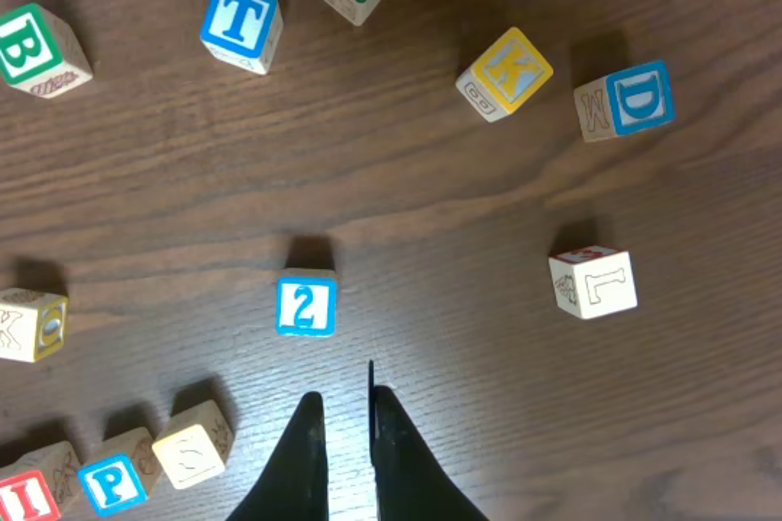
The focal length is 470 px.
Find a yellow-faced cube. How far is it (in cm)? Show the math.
Location: (20, 316)
Edges: (15, 359), (25, 290)
Size in pixels = sqrt((25 - 15)^2 + (359 - 290)^2) = 70 px
Physical size: about 3.7 cm
Distance = focal length * physical size / size in pixels = 470 * 3.7 / 70 = 24.8 cm
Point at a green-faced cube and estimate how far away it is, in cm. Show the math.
Location: (31, 41)
Edges: (0, 71), (73, 35)
Size in pixels = sqrt((73 - 0)^2 + (71 - 35)^2) = 81 px
Physical size: about 3.9 cm
Distance = focal length * physical size / size in pixels = 470 * 3.9 / 81 = 22.6 cm
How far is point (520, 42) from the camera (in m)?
0.22
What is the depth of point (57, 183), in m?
0.26
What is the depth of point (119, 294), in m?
0.27
